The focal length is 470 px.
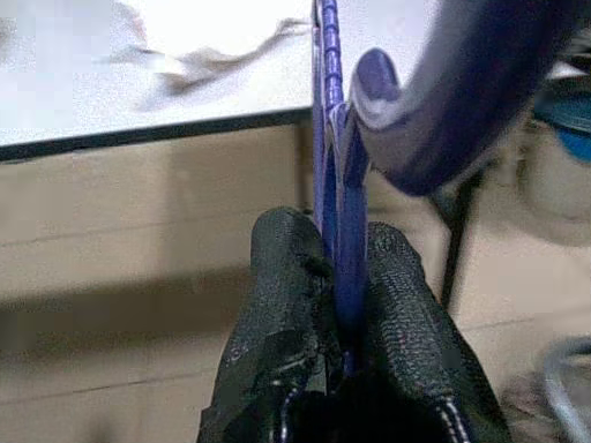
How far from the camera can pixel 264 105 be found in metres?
0.431

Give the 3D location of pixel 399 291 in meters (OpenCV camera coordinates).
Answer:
(0.015, 0.010, 0.067)

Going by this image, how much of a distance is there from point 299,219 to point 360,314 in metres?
0.022

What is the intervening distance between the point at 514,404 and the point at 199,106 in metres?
0.460

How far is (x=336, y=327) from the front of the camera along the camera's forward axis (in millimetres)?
67

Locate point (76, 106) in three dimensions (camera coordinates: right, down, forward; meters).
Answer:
(-0.217, -0.113, 0.456)

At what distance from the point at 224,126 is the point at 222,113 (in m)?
0.012

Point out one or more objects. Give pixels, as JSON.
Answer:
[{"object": "purple hanger", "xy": [331, 156]}]

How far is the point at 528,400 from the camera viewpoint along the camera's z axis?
20.27 inches

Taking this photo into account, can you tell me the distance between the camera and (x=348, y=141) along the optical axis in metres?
0.064

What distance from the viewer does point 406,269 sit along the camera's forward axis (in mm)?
73

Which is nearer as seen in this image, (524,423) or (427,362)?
(427,362)

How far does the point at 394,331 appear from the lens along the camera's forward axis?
62 millimetres

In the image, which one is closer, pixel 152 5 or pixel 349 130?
pixel 349 130

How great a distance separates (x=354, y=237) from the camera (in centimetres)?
6.8

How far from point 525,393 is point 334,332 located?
0.547 m

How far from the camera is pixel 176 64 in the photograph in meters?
0.472
